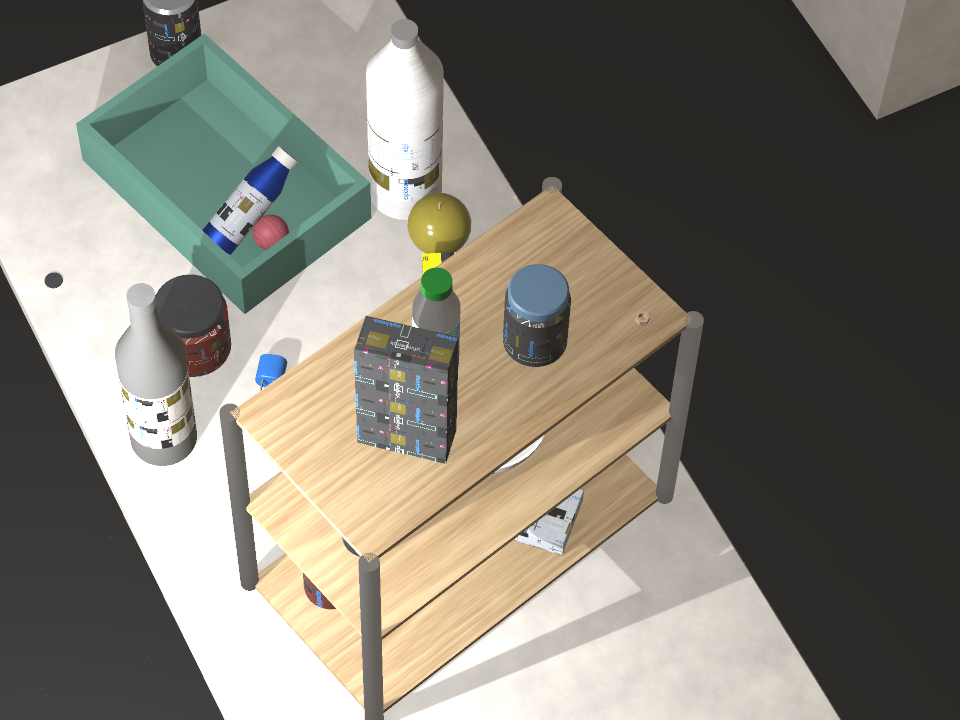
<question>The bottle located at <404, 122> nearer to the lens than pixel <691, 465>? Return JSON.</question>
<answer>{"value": true}</answer>
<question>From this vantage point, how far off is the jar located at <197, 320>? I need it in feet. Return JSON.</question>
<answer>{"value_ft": 10.0}</answer>
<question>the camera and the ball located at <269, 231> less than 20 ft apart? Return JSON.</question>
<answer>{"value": true}</answer>
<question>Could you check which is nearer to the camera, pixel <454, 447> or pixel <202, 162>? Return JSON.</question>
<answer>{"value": "pixel <454, 447>"}</answer>
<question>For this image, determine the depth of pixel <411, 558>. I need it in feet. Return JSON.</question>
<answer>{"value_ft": 9.1}</answer>
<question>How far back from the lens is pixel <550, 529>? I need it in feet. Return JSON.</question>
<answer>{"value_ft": 9.8}</answer>
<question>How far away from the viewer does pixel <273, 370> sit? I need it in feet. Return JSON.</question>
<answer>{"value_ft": 10.1}</answer>
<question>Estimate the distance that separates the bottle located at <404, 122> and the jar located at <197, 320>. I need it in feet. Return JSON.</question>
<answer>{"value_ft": 1.1}</answer>
